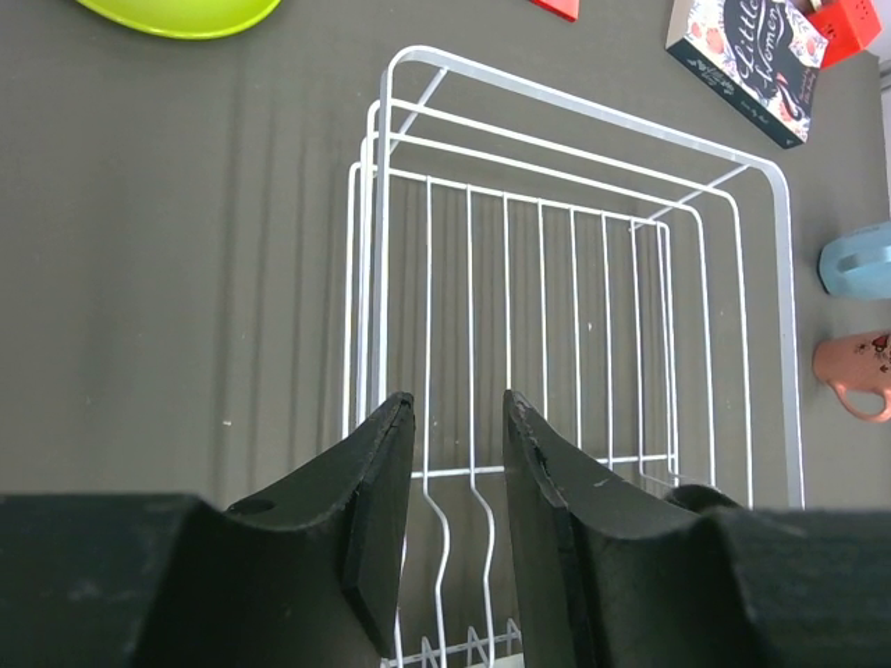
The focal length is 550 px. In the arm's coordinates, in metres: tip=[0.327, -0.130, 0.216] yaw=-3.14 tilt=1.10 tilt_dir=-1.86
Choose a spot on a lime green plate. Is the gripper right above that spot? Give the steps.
Lime green plate: pixel (181, 20)
Going straight down, the gripper lands at: (295, 413)
Error right in the picture ≈ -0.078 m
Error up in the picture ≈ 0.218 m
Picture right, in the arm's axes = (cos(yaw), sin(yaw)) = (cos(-3.14), sin(-3.14)) = (-1.000, -0.002)
Picture up, in the arm's axes = (-sin(yaw), cos(yaw)) = (0.002, -1.000)
Move = error right · picture right + error up · picture up = -0.078 · (-1.000, -0.002) + 0.218 · (0.002, -1.000) = (0.078, -0.218) m
Goal = tip + move = (0.327, -0.130) + (0.078, -0.218) = (0.405, -0.348) m
Length of the move = √(0.078² + (-0.218)²) = 0.232 m
Lined up (within 0.02 m)? 0.232 ≥ 0.02, so no
